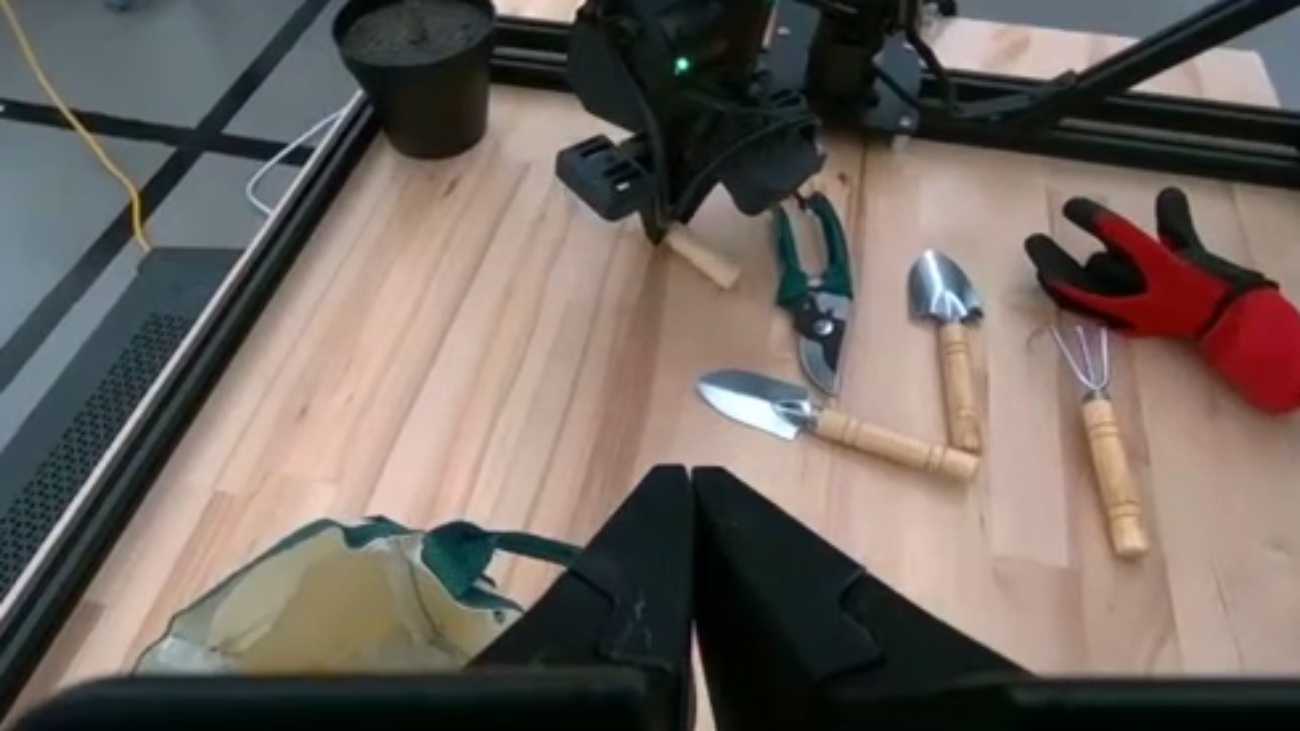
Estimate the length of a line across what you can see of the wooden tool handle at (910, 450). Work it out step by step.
Physical span: about 9.1 cm
Opposite edges: (819, 421), (975, 472)
Span in pixels = sqrt((975 - 819)^2 + (472 - 421)^2) = 164 px
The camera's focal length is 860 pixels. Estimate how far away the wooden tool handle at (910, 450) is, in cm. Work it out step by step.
Depth = focal length * physical span / span in pixels = 860 * 9.1 / 164 = 47.7 cm
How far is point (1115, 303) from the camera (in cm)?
54.3
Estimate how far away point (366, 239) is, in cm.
62.9
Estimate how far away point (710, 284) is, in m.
0.598
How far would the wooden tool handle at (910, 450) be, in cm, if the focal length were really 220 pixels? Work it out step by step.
Depth = focal length * physical span / span in pixels = 220 * 9.1 / 164 = 12.2 cm
